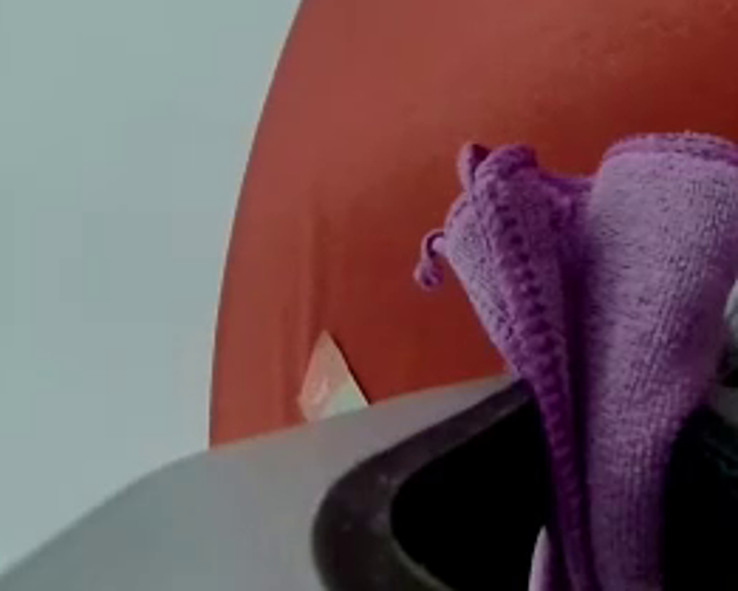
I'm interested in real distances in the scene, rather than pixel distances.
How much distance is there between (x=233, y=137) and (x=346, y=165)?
28.7cm

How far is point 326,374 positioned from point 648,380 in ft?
0.836

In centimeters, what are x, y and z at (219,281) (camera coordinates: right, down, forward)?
(-17.2, -1.2, 54.1)

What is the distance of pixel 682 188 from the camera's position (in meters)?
0.064

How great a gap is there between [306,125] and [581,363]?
15.60 inches

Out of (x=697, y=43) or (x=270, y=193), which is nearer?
(x=697, y=43)

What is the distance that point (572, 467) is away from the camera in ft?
0.255

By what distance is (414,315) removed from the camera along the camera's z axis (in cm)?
23.3

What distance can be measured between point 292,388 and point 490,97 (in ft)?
0.839

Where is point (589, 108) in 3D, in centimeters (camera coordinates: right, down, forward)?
(8.5, -7.5, 14.6)

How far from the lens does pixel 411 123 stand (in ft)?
0.858

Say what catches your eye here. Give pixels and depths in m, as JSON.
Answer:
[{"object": "purple cloth", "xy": [631, 275], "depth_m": 0.070}]

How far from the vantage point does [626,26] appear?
5.15 inches

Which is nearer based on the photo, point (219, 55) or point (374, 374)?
point (374, 374)

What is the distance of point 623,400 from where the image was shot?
7.0cm

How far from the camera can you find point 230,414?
0.481 meters

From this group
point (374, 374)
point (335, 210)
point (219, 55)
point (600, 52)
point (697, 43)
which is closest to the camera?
point (697, 43)

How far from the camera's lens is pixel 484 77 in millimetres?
207
